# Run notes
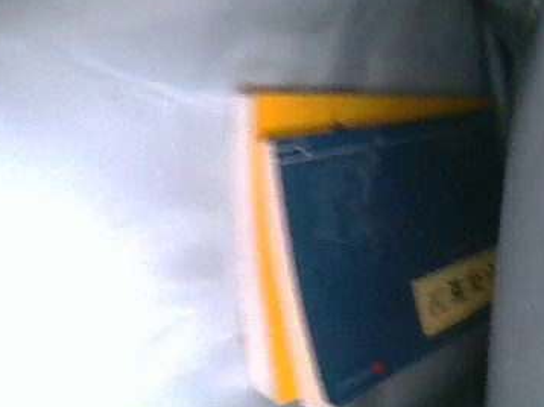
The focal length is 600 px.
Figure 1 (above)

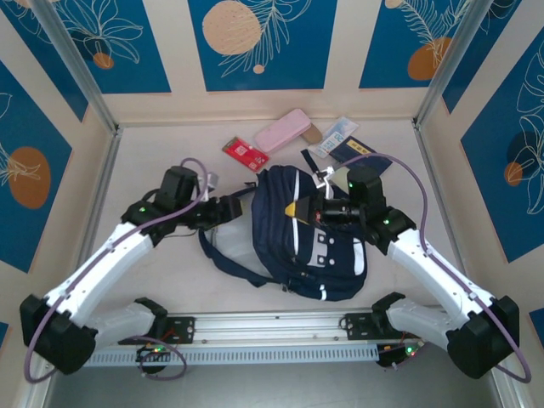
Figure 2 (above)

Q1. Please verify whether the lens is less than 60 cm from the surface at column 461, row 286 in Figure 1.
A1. yes

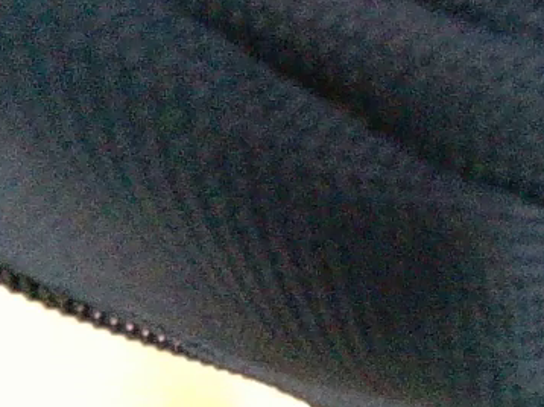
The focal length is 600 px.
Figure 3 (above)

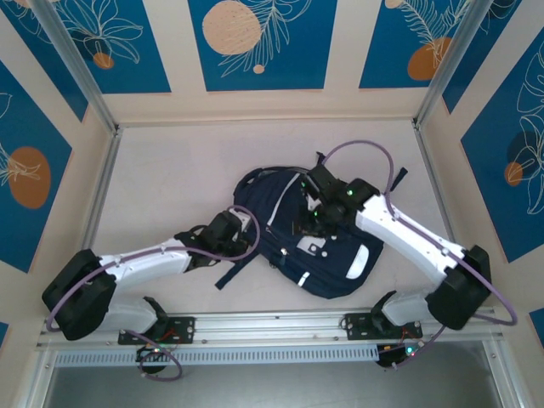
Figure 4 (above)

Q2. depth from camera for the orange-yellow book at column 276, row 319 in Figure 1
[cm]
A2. About 25.9 cm.

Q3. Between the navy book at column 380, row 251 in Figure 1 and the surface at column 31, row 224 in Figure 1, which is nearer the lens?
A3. The surface at column 31, row 224 in Figure 1 is nearer the lens.

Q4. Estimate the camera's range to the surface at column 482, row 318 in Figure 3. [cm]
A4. Depth: 5.0 cm.

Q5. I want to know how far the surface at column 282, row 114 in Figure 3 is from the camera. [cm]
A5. 4.9 cm from the camera.

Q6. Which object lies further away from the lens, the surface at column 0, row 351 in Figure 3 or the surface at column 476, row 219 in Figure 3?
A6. The surface at column 0, row 351 in Figure 3 lies farther out.

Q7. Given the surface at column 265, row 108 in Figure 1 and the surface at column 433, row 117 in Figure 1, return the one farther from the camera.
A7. The surface at column 433, row 117 in Figure 1 is the farther one.

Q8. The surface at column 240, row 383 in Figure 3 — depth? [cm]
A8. Roughly 13.5 cm from the viewpoint.

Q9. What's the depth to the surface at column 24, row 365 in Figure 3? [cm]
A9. It's roughly 13.5 cm from the lens.

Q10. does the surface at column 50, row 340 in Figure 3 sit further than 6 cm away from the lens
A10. yes

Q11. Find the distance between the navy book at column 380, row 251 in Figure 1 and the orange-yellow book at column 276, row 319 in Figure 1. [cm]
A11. They're about 6.1 cm apart.

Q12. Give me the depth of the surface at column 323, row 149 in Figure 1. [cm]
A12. I'd say 26.7 cm.

